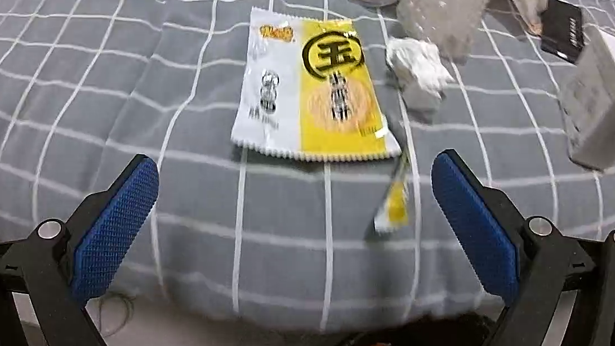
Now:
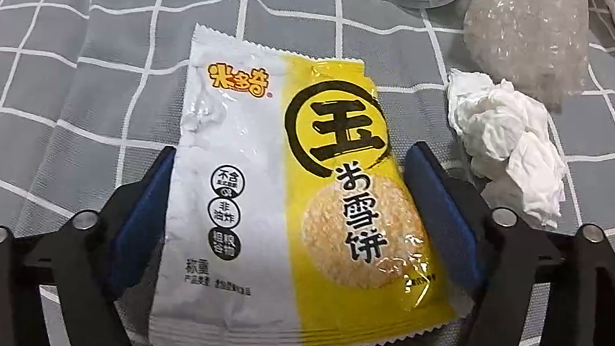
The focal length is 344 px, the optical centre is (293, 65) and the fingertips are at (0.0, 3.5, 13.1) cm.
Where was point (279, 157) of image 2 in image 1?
[298, 70]
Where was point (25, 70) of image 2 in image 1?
[119, 29]
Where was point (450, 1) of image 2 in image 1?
[394, 2]
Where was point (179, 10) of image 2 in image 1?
[230, 0]
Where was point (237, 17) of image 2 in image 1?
[268, 5]
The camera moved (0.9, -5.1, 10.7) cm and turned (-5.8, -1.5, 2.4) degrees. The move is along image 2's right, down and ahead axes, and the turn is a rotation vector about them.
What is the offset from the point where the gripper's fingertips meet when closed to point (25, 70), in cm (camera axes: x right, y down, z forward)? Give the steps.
Same point in image 1: (119, 29)
Lens distortion: too large to triangulate
Depth by eye ≈ 14.3 cm
Right of the camera ≈ -14.4 cm
Down from the camera ≈ 0.3 cm
Offset = (right, down, depth) - fingertips = (-14.4, 0.3, 14.3) - (0.0, 3.5, 13.1) = (-14.4, -3.2, 1.2) cm
Between the fingers? no
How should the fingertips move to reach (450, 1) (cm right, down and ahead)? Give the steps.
Same point in image 1: (394, 2)
Lens distortion: too large to triangulate
Depth by eye ≈ 15.7 cm
Right of the camera ≈ 7.9 cm
Down from the camera ≈ -3.2 cm
Offset = (right, down, depth) - fingertips = (7.9, -3.2, 15.7) - (0.0, 3.5, 13.1) = (7.9, -6.7, 2.6) cm
Between the fingers? no
